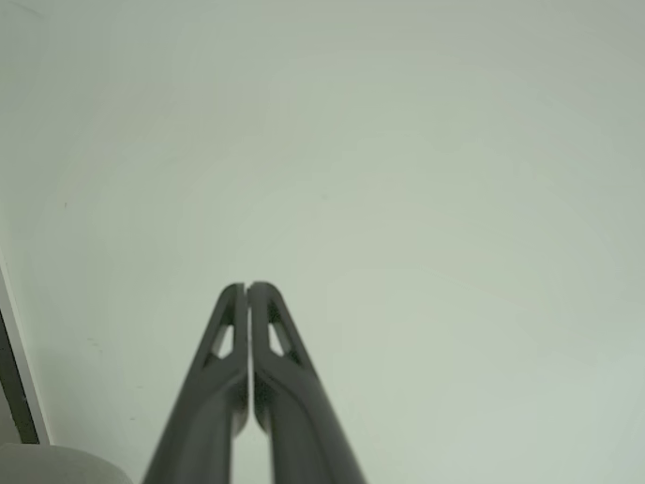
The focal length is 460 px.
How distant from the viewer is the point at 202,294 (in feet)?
2.58

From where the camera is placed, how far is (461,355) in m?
0.91

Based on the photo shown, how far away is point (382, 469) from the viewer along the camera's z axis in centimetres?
103.6

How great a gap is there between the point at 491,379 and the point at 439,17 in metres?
0.66

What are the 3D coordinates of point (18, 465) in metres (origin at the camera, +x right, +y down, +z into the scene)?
(-0.452, 0.338, 0.595)

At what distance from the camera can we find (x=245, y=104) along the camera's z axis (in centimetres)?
66.1

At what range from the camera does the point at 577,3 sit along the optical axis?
665 millimetres

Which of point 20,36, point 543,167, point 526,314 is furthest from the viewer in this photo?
point 526,314

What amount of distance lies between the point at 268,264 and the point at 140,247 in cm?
22.1

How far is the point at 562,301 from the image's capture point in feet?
2.89

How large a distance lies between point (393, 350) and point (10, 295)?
71.7 centimetres

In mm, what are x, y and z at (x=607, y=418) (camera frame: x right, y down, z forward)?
(583, 367, 1024)

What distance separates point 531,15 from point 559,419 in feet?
2.57

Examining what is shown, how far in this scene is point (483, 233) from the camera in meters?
0.80

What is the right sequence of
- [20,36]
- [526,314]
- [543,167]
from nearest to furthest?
[20,36]
[543,167]
[526,314]

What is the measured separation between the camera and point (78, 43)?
1.933 ft

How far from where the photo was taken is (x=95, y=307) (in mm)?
771

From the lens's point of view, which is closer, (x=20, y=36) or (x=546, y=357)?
(x=20, y=36)

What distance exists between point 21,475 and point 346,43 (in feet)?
2.54

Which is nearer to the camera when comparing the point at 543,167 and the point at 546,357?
the point at 543,167

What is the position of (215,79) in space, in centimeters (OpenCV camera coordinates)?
(-15.2, -23.2, 64.0)

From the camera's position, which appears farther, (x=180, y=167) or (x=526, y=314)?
(x=526, y=314)

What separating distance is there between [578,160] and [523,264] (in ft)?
0.60
